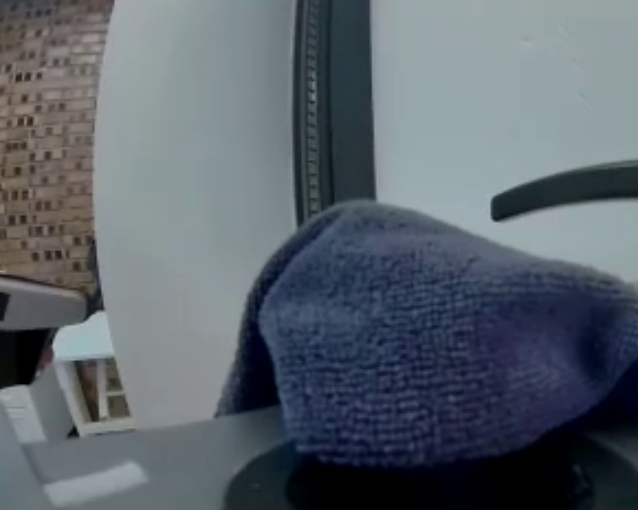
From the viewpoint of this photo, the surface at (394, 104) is 353 mm away.
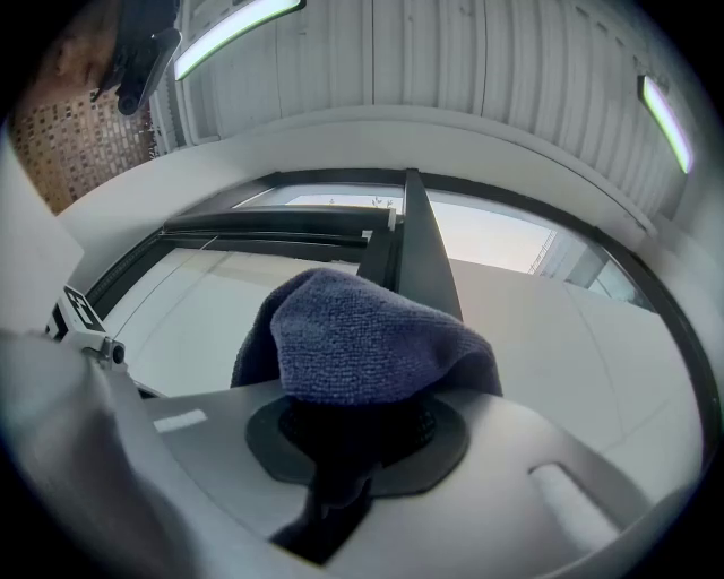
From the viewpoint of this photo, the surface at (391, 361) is 62 mm away.
